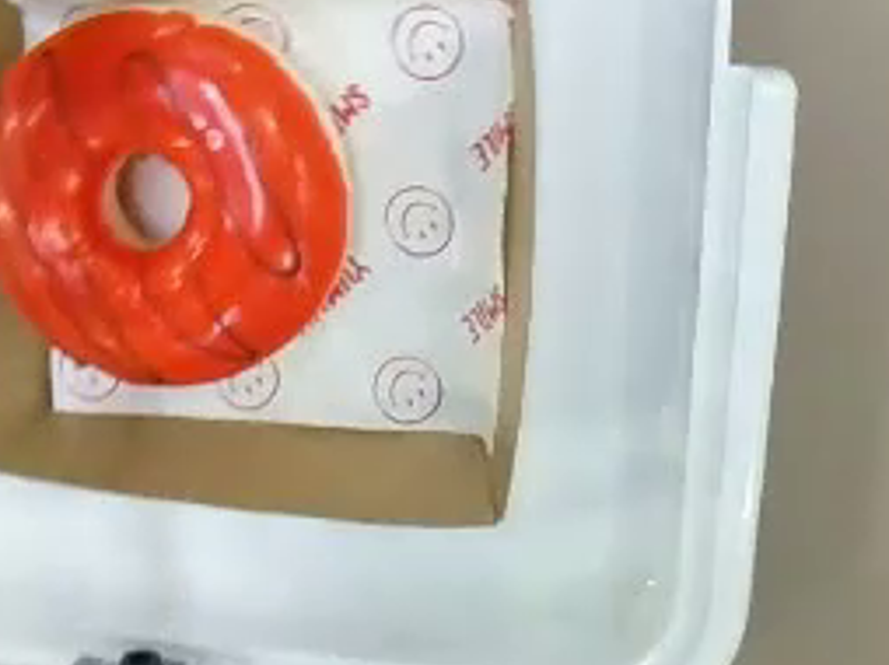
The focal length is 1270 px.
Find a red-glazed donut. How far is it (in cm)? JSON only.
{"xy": [131, 85], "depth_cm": 27.0}
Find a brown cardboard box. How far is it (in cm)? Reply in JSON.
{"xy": [225, 463], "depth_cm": 31.8}
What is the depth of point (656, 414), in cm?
31.3
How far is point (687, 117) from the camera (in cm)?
28.6
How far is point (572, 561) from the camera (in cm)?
32.6
